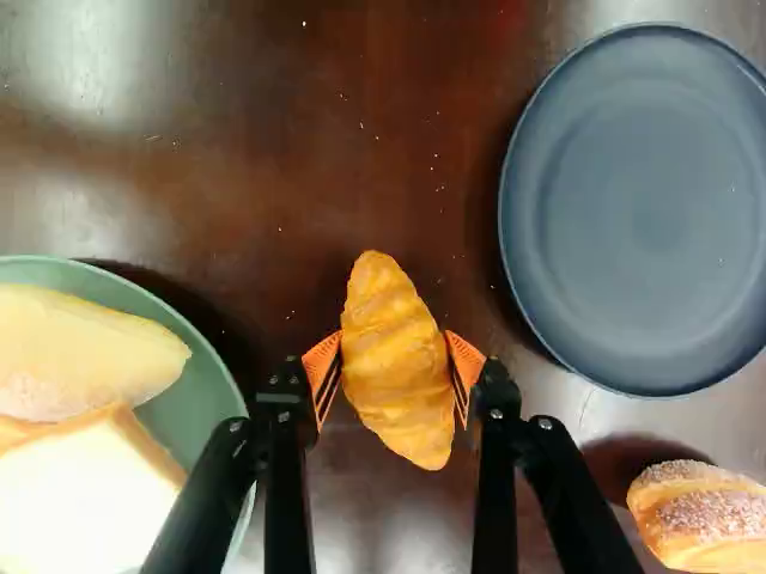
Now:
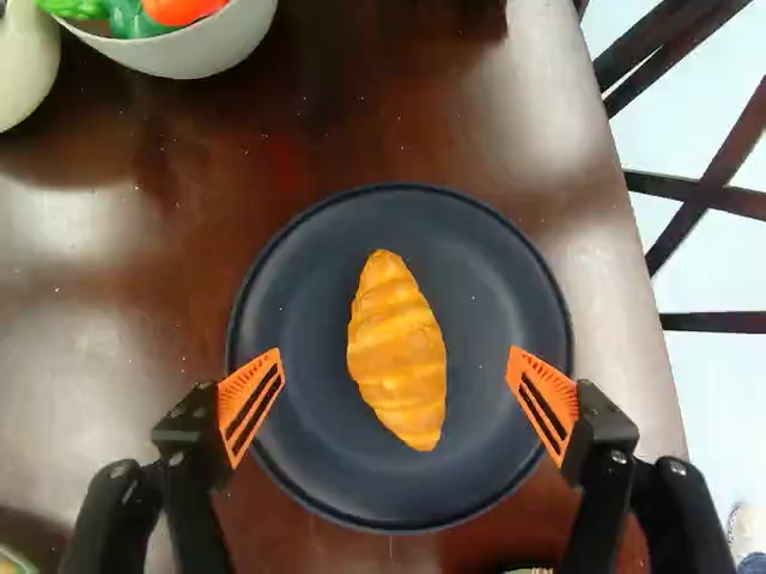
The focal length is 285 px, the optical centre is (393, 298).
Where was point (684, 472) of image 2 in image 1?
on the gripper
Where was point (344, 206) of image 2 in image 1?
[660, 38]
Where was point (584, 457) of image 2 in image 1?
on the gripper
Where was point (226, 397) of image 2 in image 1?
moved
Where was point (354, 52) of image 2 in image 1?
out of view
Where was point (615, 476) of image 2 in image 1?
on the gripper
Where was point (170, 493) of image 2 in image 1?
on the gripper
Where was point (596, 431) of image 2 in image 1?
on the gripper
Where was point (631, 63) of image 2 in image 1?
out of view
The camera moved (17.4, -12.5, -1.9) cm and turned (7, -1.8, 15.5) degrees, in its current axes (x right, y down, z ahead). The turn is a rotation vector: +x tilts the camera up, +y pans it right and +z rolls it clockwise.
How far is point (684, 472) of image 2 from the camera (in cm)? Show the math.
In image 1: it moves with the camera, so can't triangulate
Estimated depth ≈ 9.5 cm
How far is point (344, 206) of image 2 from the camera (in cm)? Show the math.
In image 1: (660, 38)
Lens distortion: too large to triangulate
Estimated depth ≈ 21.8 cm
